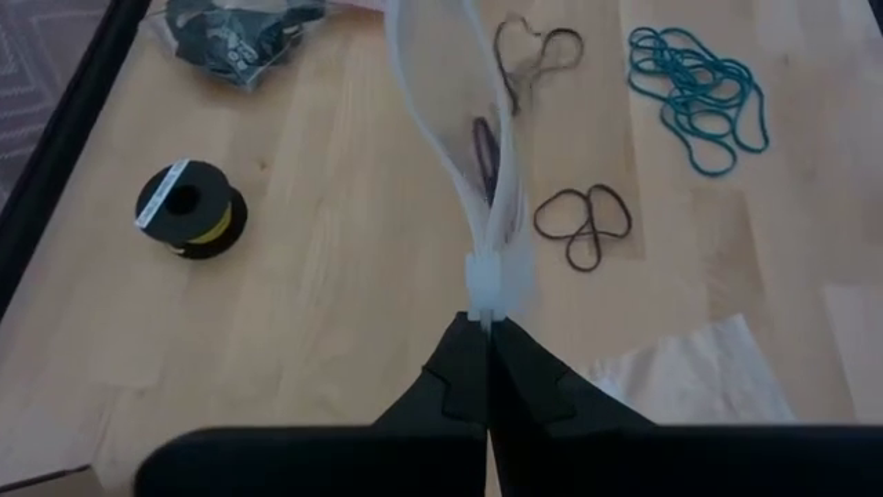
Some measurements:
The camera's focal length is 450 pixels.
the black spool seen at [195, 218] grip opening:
7.4 centimeters
